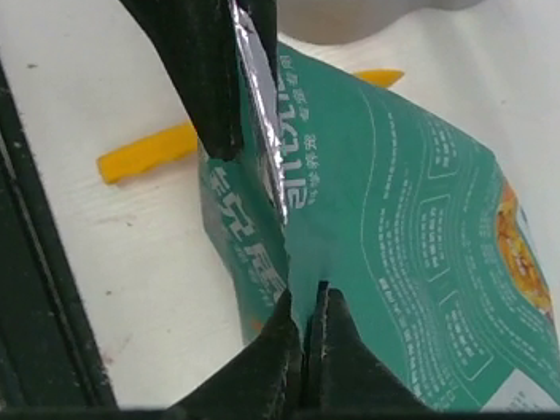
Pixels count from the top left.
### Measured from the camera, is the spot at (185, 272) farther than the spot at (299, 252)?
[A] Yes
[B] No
A

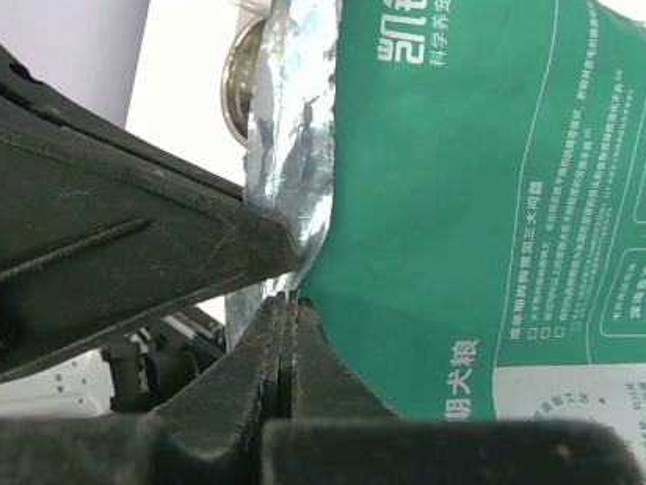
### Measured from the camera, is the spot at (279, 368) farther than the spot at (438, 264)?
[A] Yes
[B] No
B

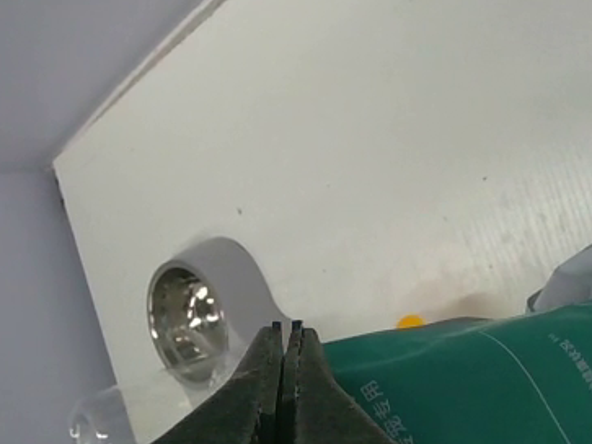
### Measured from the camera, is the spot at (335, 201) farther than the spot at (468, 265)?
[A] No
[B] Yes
B

